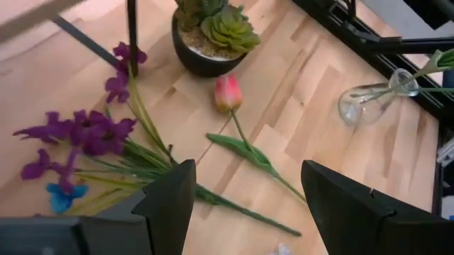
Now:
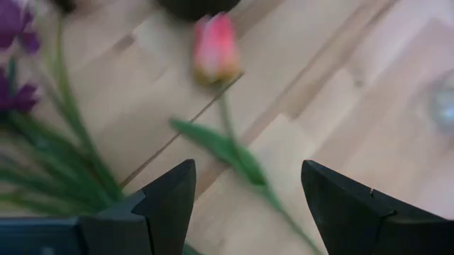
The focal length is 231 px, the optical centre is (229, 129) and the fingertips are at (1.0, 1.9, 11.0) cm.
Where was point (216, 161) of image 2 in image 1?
[237, 155]
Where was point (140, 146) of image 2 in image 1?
[193, 151]
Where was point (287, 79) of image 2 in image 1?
[264, 105]
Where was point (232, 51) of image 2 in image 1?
[237, 92]
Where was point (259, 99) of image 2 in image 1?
[253, 117]
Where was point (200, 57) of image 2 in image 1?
[221, 97]
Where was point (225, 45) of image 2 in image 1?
[236, 89]
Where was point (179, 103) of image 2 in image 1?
[209, 124]
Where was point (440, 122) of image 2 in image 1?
[345, 120]
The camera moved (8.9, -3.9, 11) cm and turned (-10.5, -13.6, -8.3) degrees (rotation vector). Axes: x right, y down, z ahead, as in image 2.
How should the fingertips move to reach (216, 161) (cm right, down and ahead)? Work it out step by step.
In image 1: (237, 155)
Lens distortion: small
With the camera's turn undone = (237, 155) rotated by (10.5, 13.6, 8.3) degrees = (292, 118)
Parallax in x = 292 - 216 = 76 px
Pixels from centre = 292 - 229 = 63 px
Depth = (focal length · move right - pixels from centre · move ahead) / parallax = (231 · 8.9 - 63 · 11) / 76 = (2055.9 - 693) / 76 = 1362.9 / 76 = 17.9 cm
Right of the camera = (x - centre x) · depth / focal length = (216 - 229) · 17.9 / 231 = -1.0 cm
Down from the camera = (y - centre y) · depth / focal length = (161 - 129) · 17.9 / 231 = 2.5 cm
Offset = (right, down, depth) - fingertips = (-1.0, 2.5, 17.9) - (1.0, 1.9, 11.0) = (-2.0, 0.6, 6.9) cm
If I closed now, would that point be between the fingertips? no
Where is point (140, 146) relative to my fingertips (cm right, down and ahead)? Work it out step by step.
In image 1: (193, 151)
Lens distortion: small
With the camera's turn undone = (193, 151) rotated by (10.5, 13.6, 8.3) degrees = (248, 107)
Parallax in x = 248 - 140 = 108 px
Pixels from centre = 248 - 229 = 19 px
Depth = (focal length · move right - pixels from centre · move ahead) / parallax = (231 · 8.9 - 19 · 11) / 108 = (2055.9 - 209) / 108 = 1846.9 / 108 = 17.1 cm
Right of the camera = (x - centre x) · depth / focal length = (140 - 229) · 17.1 / 231 = -6.6 cm
Down from the camera = (y - centre y) · depth / focal length = (146 - 129) · 17.1 / 231 = 1.3 cm
Offset = (right, down, depth) - fingertips = (-6.6, 1.3, 17.1) - (1.0, 1.9, 11.0) = (-7.6, -0.6, 6.1) cm
If I closed now, would that point be between the fingertips? no
